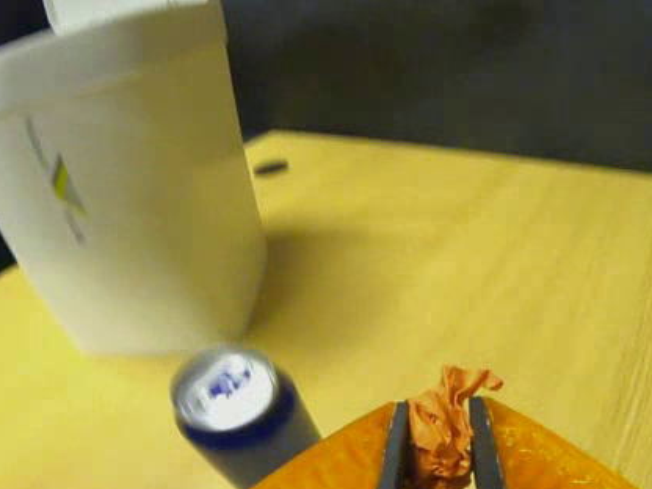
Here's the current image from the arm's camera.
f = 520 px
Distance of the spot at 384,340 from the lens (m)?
0.38
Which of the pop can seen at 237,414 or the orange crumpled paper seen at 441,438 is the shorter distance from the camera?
orange crumpled paper
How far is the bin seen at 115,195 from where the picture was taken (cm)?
32
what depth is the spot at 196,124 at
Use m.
0.34
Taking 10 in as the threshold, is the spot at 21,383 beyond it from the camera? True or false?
true
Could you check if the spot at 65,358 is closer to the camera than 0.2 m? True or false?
false
